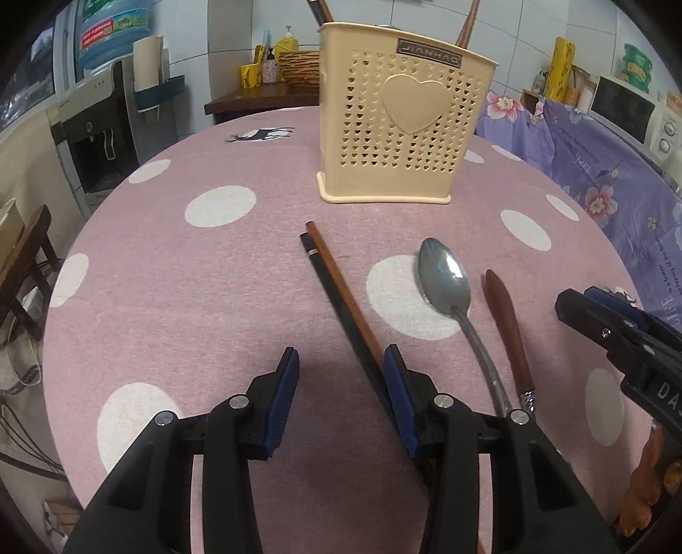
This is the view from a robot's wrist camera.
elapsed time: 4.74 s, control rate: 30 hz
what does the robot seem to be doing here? picking up utensils, probably to put away
When you look at this picture and think about how far things are from the camera, which would you say is nearer, the surface at x=521, y=359 or the cream utensil holder at x=405, y=128? Format: JSON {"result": "surface at x=521, y=359"}
From the camera, how far is the spot at x=344, y=314 in centimetres? Format: JSON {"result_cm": 14.4}
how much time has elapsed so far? 4.74 s
Estimate the camera's range to the spot at x=505, y=324. Answer in centimetres. Format: JSON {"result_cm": 14.5}
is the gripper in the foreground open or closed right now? it's open, with a wide gap between its two fingers.
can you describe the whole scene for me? a round table with a pink, white-dotted cloth holds some chopsticks, a metal spoon, a brown-handled utensil and a cream basket with a heart on it. black gripper fingers with blue pads reach in from the bottom, and another gripper is at the right edge. behind the table there's a tiled kitchen area with a water dispenser, a microwave and a purple floral cloth.
What's the range from the camera to the spot at x=443, y=277 in centimetres? Format: JSON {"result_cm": 15.3}
